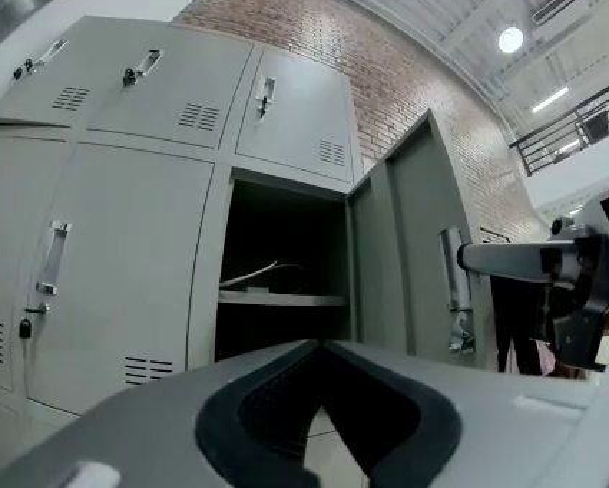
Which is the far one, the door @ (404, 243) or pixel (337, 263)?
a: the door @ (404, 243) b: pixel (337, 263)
b
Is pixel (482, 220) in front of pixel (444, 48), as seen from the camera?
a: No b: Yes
b
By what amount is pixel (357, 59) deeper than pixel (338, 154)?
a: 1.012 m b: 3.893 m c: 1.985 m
a
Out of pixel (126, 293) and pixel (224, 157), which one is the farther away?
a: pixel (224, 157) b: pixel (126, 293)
a
